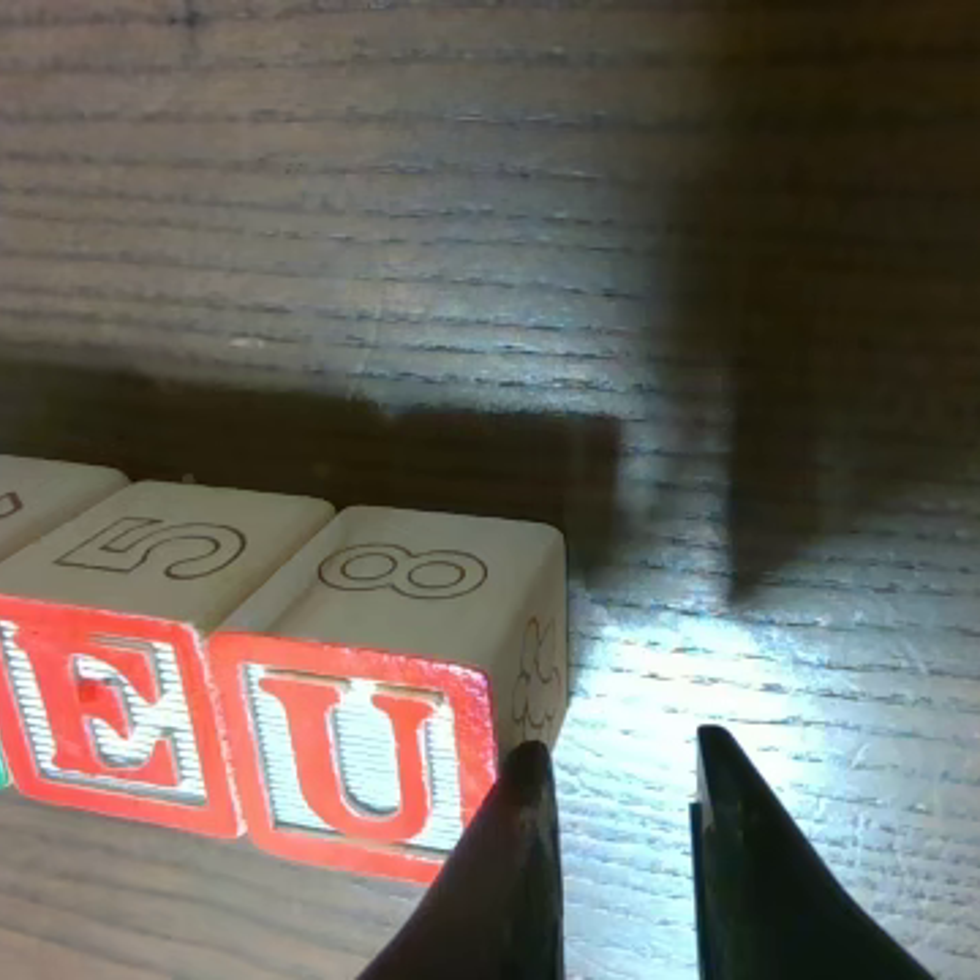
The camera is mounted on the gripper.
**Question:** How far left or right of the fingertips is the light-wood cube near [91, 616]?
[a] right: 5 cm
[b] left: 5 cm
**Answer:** b

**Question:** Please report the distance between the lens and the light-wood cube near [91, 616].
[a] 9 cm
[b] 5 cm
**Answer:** a

